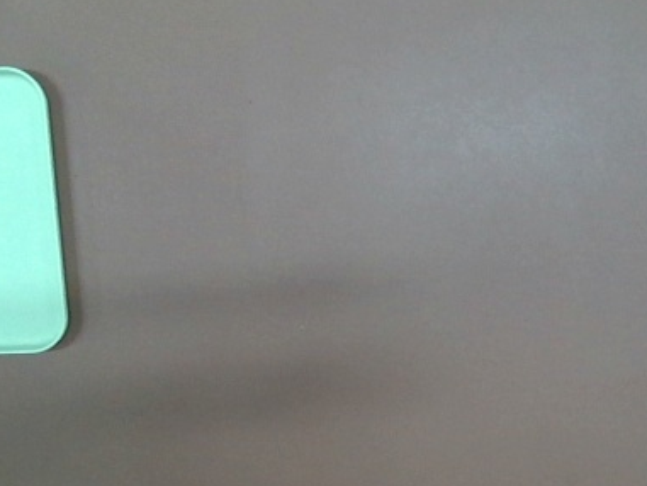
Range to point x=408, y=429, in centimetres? 63.3 centimetres
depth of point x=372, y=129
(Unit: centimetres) 61.3 centimetres
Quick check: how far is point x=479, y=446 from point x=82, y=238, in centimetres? 43.3 centimetres
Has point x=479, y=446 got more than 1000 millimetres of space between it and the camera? no
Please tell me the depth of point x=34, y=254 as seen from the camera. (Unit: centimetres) 65.2 centimetres
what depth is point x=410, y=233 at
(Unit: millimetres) 617 millimetres
